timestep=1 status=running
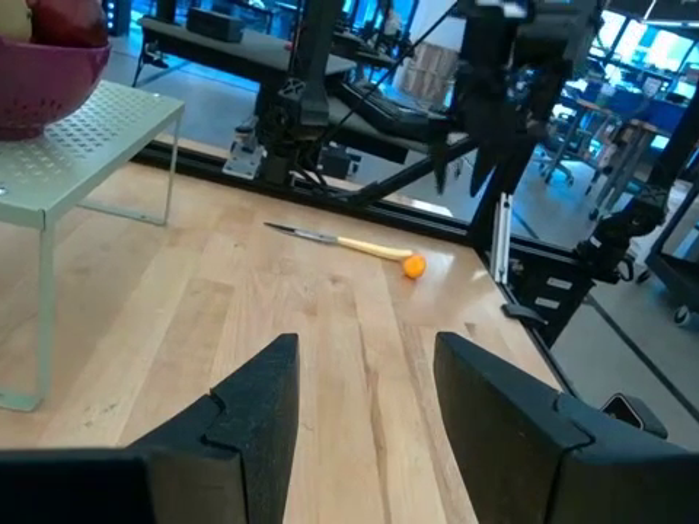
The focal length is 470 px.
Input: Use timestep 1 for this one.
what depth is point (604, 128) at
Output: The distance from the camera to point (604, 128) is 4.724 meters.
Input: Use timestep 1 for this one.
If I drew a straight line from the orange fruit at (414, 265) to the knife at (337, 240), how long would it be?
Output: Measured point to point, the orange fruit at (414, 265) and the knife at (337, 240) are 0.116 meters apart.
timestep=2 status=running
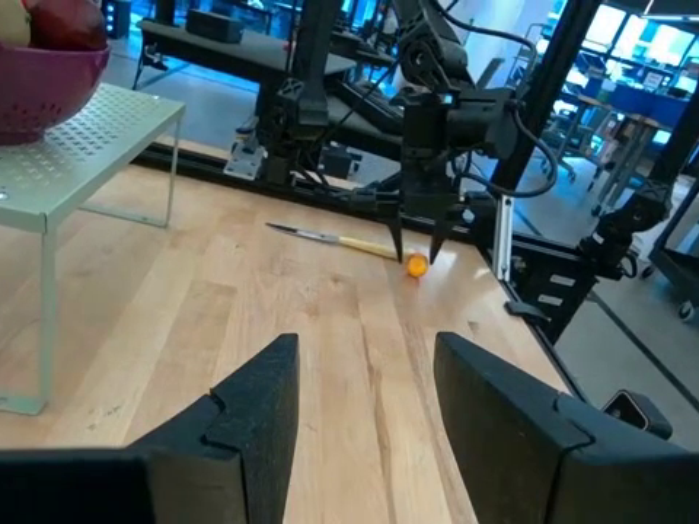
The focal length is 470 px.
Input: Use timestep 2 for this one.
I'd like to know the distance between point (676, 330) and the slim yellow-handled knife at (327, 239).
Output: Point (676, 330) and the slim yellow-handled knife at (327, 239) are 3.233 meters apart.
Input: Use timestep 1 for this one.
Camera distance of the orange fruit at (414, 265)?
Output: Relative to the camera, the orange fruit at (414, 265) sits at a depth of 0.649 meters.
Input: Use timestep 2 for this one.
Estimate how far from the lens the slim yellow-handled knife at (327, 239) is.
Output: The range from the camera to the slim yellow-handled knife at (327, 239) is 0.678 meters.
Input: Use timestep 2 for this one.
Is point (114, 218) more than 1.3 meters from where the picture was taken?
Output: nope
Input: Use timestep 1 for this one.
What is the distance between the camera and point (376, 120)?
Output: Point (376, 120) appears at a camera distance of 1.138 meters.
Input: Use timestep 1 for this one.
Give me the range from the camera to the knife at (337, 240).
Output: By my estimate, the knife at (337, 240) is 0.681 meters from the camera.
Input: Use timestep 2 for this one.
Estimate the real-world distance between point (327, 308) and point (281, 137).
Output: Straight-line distance, point (327, 308) to point (281, 137): 0.334 meters.
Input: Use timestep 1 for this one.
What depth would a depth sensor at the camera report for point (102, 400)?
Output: The range from the camera to point (102, 400) is 0.332 meters.
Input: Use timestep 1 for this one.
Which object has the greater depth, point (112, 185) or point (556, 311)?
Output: Seen from the camera, of point (112, 185) and point (556, 311) the further one is point (556, 311).
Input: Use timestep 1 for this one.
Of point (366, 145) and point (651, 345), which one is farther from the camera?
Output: Of the pair point (651, 345) and point (366, 145), the one farther out is point (651, 345).
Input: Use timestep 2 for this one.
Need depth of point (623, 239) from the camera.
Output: From the lens, point (623, 239) is about 0.846 meters away.
